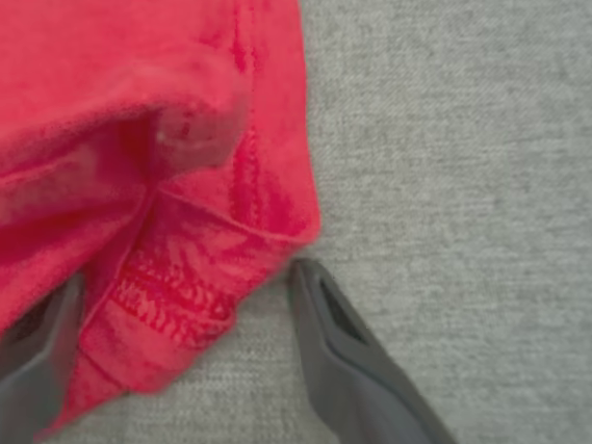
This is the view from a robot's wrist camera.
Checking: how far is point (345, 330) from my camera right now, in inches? Approx. 3.5 inches
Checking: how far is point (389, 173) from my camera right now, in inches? Approx. 4.5 inches
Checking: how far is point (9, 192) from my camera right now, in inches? Approx. 3.1 inches
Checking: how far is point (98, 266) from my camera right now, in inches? Approx. 3.7 inches
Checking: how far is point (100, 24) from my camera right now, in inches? Approx. 5.0 inches
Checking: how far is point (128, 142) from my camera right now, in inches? Approx. 3.1 inches
